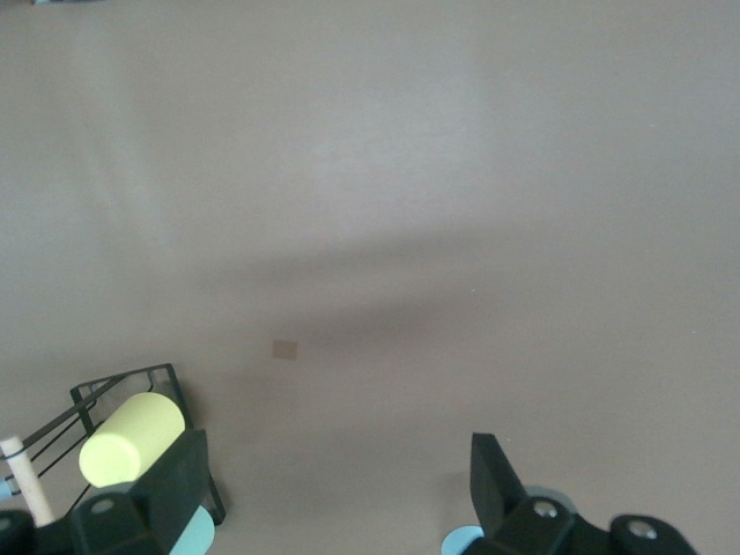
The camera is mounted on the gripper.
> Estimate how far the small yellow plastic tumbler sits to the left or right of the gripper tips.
21.6 cm left.
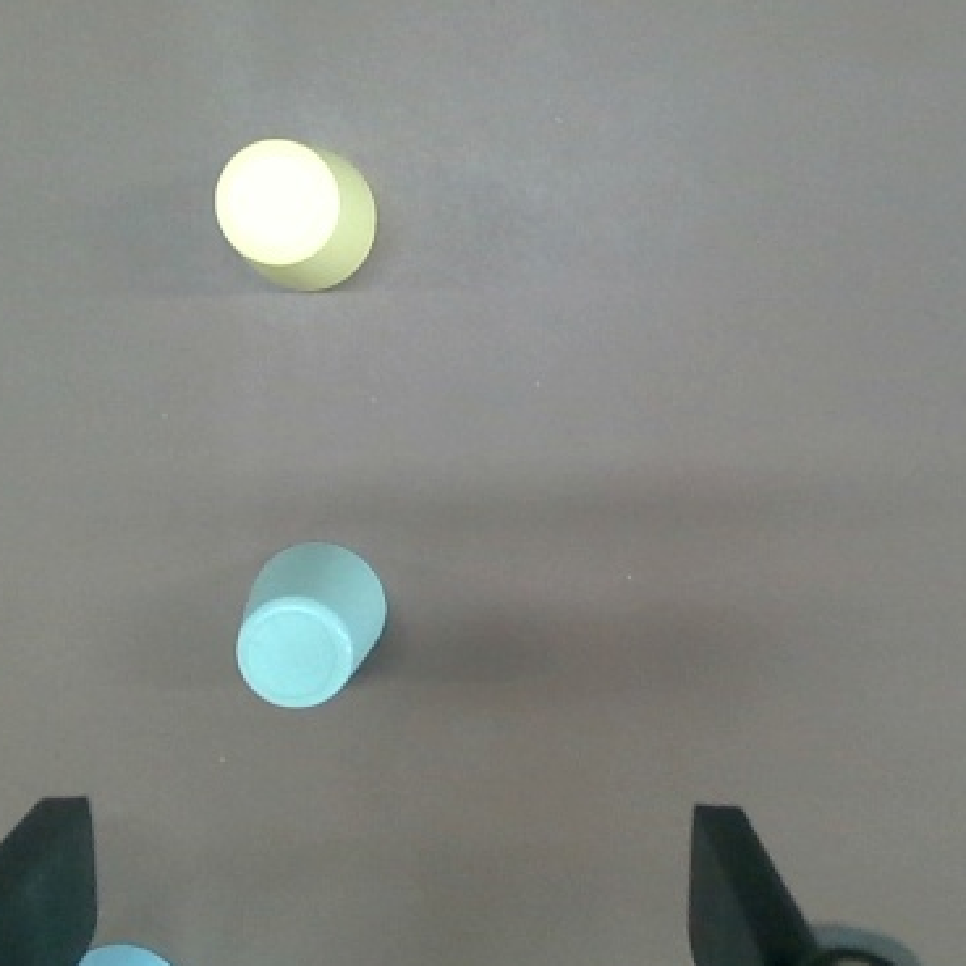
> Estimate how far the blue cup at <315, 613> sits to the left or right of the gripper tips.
6.0 cm left.
